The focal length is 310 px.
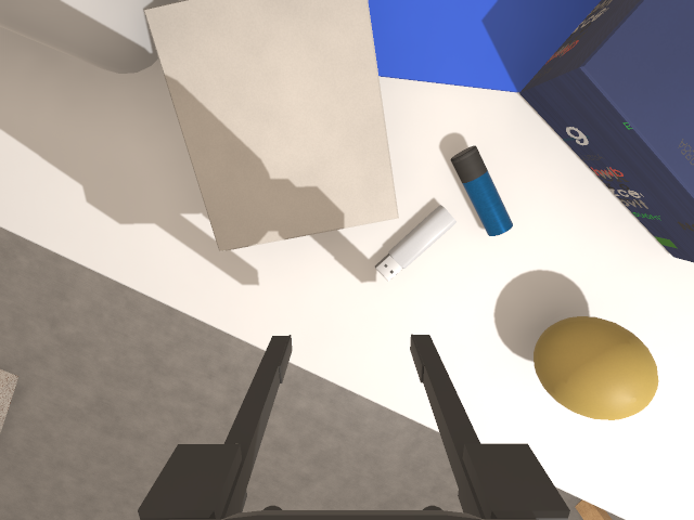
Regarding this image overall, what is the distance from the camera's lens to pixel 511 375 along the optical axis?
218 millimetres

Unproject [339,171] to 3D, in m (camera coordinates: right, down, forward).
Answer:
(-0.003, -0.043, 0.153)

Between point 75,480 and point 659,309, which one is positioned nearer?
point 659,309

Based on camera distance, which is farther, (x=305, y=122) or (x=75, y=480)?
(x=75, y=480)

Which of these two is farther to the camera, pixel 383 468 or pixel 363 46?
pixel 383 468

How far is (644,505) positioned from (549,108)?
1.059 ft

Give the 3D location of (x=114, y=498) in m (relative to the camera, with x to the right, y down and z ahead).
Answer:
(-0.854, 0.878, 1.151)

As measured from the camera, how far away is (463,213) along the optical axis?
0.186 meters

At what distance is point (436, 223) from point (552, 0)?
12.2cm

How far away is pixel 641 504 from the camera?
25.3 cm

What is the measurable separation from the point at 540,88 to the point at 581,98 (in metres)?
0.021

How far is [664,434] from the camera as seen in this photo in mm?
234

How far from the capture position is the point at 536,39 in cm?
16.0

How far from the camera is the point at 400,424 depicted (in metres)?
1.072

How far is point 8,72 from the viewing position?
0.162 metres

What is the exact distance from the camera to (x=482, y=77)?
164 mm

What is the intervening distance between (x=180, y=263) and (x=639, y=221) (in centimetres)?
27.9
